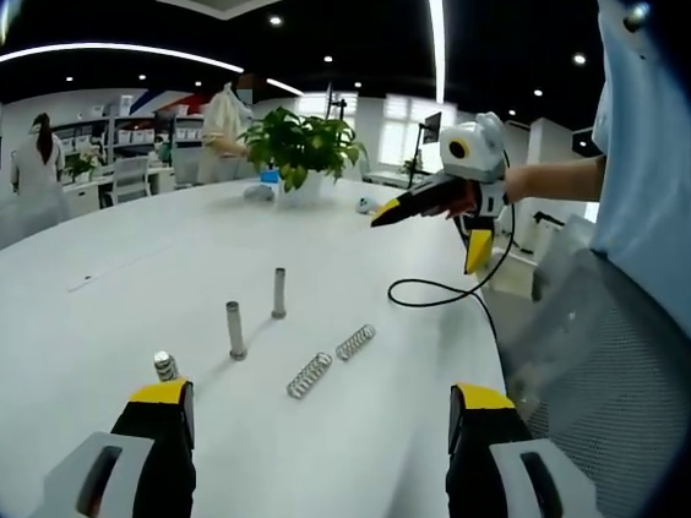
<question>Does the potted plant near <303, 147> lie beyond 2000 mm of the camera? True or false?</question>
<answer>False</answer>
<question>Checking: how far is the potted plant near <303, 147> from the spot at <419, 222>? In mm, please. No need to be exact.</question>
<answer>They're about 451 mm apart.</answer>
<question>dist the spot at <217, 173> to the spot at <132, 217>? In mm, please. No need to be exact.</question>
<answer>Close to 866 mm.</answer>
